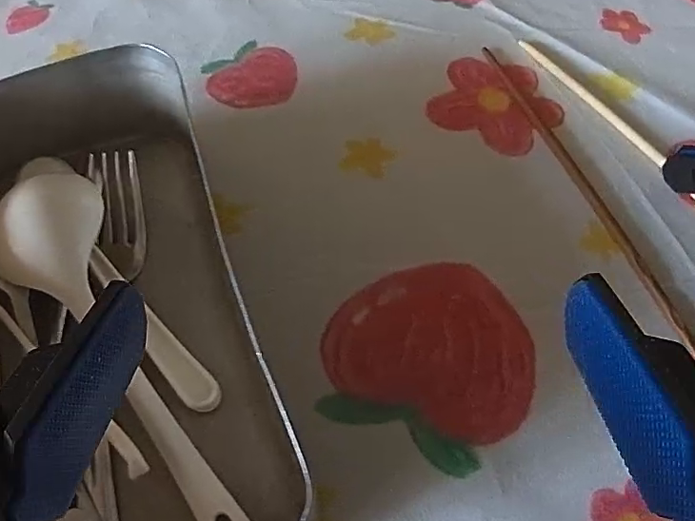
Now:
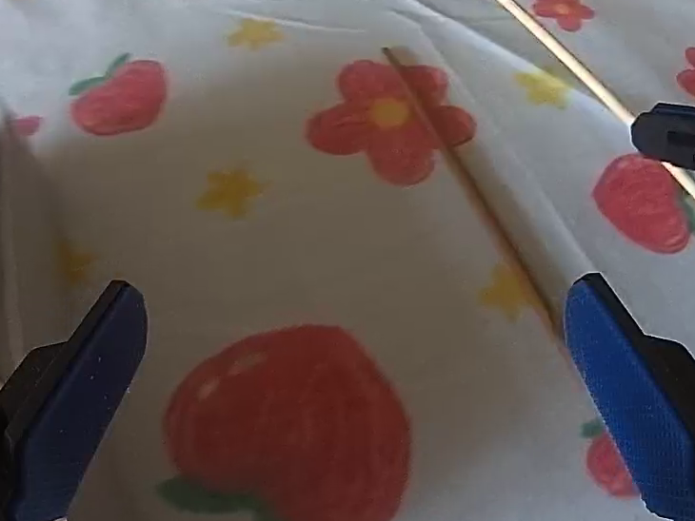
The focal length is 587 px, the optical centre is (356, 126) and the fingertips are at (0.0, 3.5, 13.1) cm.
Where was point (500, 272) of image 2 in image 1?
[595, 225]
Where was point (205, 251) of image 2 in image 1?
[348, 204]
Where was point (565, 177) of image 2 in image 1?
[639, 157]
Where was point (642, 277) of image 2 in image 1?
out of view
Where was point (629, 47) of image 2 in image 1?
[681, 58]
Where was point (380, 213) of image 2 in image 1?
[494, 177]
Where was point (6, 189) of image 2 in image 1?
[194, 132]
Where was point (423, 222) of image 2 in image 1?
[530, 185]
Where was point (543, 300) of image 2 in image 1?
[631, 248]
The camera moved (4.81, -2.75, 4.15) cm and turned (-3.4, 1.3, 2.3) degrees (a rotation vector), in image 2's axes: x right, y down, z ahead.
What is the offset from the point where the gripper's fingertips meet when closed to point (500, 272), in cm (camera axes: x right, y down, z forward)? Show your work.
Same point in image 1: (595, 225)
Lens distortion: significant, but it mostly cancels in the depth
Corrected for the turn = (595, 225) rotated by (3.4, -1.3, -2.3) degrees = (581, 180)
Parallax in y = 180 - 272 = -92 px
Pixels from centre = 180 - 126 = 54 px
Depth = (focal length × move down - pixels from centre × move ahead) / parallax = (587 × (-2.75) - 54 × 4.15) / (-92) = (-1614.25 - 224.1) / (-92) = -1838.35 / (-92) = 20.0 cm
Right of the camera ≈ 5.1 cm
Down from the camera ≈ 5.2 cm
Offset = (right, down, depth) - fingertips = (5.1, 5.2, 20.0) - (0.0, 3.5, 13.1) = (5.1, 1.7, 6.9) cm
Between the fingers? no
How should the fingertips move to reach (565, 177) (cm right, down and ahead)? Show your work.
Same point in image 1: (639, 157)
Lens distortion: significant, but it mostly cancels in the depth
Corrected for the turn = (639, 157) rotated by (3.4, -1.3, -2.3) degrees = (623, 111)
Parallax in y = 111 - 177 = -66 px
Pixels from centre = 111 - 126 = -15 px
Depth = (focal length × move down - pixels from centre × move ahead) / parallax = (587 × (-2.75) - (-15) × 4.15) / (-66) = (-1614.25 - (-62.25)) / (-66) = -1552 / (-66) = 23.5 cm
Right of the camera ≈ 8.8 cm
Down from the camera ≈ 2.1 cm
Offset = (right, down, depth) - fingertips = (8.8, 2.1, 23.5) - (0.0, 3.5, 13.1) = (8.8, -1.4, 10.4) cm
Between the fingers? no
